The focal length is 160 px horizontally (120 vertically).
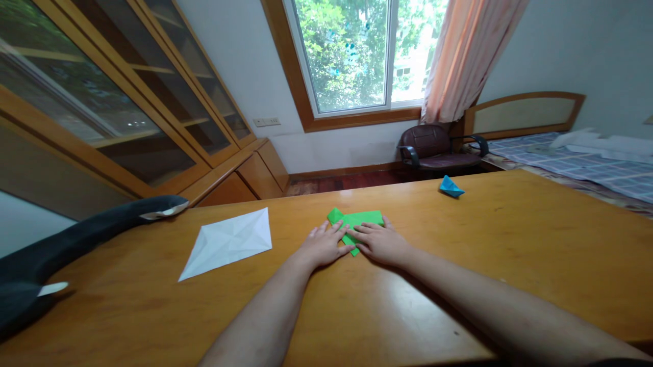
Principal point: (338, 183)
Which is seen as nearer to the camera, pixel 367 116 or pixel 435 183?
pixel 435 183

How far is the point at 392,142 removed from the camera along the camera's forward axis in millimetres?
1792

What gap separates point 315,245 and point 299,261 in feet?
0.170

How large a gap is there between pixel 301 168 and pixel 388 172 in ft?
3.439

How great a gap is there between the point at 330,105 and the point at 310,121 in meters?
3.474

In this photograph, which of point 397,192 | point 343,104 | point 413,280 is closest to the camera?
point 413,280

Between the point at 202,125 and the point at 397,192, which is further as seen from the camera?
the point at 202,125

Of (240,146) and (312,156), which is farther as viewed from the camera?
(312,156)

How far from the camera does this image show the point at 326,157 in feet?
5.987

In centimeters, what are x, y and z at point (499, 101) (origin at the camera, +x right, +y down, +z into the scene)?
(144.7, -98.6, 143.8)

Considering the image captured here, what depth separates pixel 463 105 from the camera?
143.1 centimetres

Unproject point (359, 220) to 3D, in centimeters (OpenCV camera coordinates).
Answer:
(5.8, 14.3, 45.6)

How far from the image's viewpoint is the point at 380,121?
1.637 meters

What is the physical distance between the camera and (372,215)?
473 millimetres

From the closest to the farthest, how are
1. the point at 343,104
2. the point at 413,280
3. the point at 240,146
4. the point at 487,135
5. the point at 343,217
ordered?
1. the point at 413,280
2. the point at 343,217
3. the point at 240,146
4. the point at 487,135
5. the point at 343,104

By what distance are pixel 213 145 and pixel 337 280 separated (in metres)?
1.856

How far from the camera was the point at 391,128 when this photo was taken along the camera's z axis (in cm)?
169.1

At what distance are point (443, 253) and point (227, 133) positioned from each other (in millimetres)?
1501

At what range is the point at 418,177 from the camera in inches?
77.30

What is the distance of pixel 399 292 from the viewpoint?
0.956 feet

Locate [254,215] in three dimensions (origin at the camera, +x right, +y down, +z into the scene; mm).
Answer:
(-287, 145, 539)

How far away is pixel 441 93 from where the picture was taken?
4.575ft

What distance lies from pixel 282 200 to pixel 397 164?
5.569 feet
